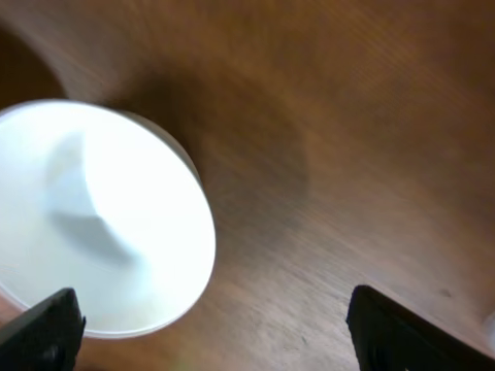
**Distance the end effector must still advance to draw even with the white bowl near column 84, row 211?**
Approx. 10.7 cm.

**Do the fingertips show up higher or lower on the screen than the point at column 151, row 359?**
The fingertips are higher in the camera image.

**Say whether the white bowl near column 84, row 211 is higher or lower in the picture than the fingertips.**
The white bowl near column 84, row 211 is higher in the picture.

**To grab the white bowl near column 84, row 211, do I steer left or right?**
The answer is left.

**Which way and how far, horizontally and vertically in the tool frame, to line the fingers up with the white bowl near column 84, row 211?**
Move 8.2 cm left and 3.2 cm down.

